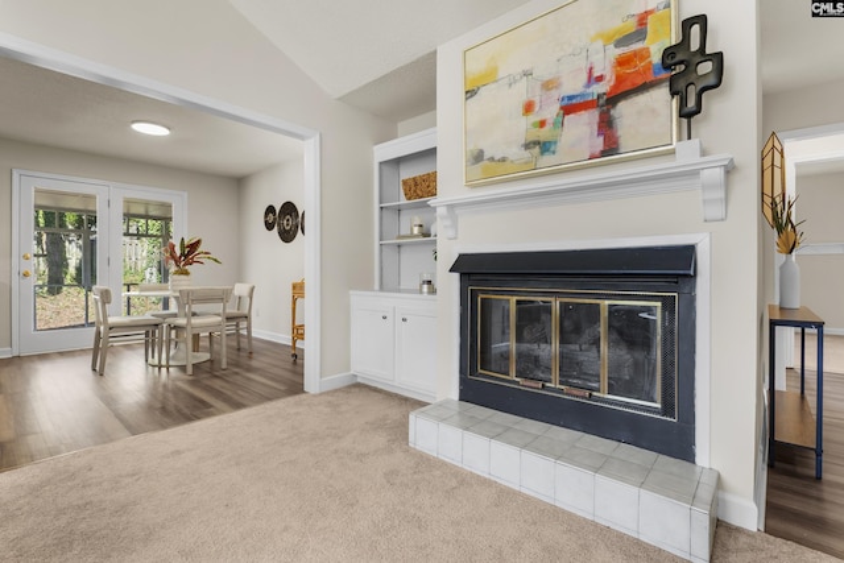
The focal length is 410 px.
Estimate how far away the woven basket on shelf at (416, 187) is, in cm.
350.8
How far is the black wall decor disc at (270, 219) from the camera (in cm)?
616.4
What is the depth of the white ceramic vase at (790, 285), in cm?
244.4
